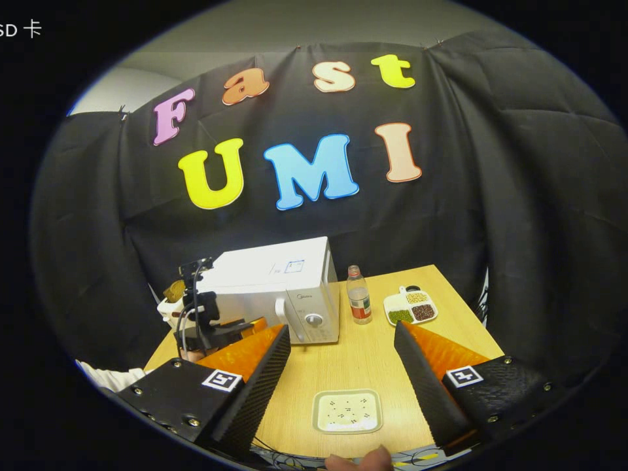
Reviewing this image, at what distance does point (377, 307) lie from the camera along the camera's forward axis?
0.621m

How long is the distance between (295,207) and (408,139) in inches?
23.19

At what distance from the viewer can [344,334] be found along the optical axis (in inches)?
21.31

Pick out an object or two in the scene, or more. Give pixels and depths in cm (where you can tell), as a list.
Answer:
- sleeve (106, 376)
- microwave (286, 288): 45.1 cm
- clear bottle (360, 302)

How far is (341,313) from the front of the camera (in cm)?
63.7

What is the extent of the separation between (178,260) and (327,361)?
89.2 cm

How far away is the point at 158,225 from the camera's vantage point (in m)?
0.849

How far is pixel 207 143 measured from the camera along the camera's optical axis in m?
0.779

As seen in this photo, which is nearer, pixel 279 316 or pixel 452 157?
pixel 279 316

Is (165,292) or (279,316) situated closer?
(279,316)

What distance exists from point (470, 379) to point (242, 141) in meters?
0.974

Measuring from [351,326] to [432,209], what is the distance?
2.154ft

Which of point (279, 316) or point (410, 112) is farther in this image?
point (410, 112)

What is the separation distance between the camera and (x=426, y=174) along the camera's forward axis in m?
0.781

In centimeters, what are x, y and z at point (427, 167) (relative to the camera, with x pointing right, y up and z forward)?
(48.1, 33.9, 77.0)

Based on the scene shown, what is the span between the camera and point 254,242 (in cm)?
90.4

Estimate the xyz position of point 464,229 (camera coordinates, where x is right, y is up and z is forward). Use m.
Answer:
(0.689, 0.037, 0.787)

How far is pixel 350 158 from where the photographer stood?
78.9 cm
